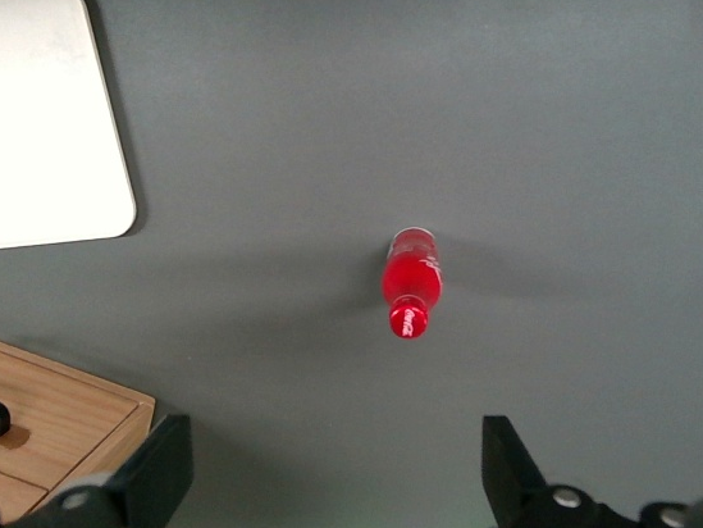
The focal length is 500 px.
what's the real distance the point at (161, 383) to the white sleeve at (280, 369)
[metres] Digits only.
no white sleeve in this image
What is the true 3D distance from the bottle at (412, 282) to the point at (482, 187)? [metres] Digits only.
0.165
